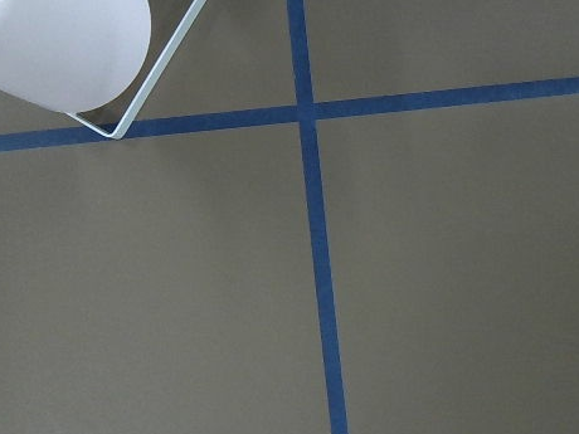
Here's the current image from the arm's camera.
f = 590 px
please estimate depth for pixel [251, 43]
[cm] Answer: Estimated at 34.1 cm.
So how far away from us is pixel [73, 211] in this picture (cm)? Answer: About 35.0 cm from the camera.
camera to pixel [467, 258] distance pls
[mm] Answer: I'd say 342 mm.
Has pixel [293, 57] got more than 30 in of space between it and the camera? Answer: No
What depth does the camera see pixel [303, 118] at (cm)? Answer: I'd estimate 34.2 cm.
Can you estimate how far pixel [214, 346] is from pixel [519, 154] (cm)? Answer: Close to 21.2 cm.
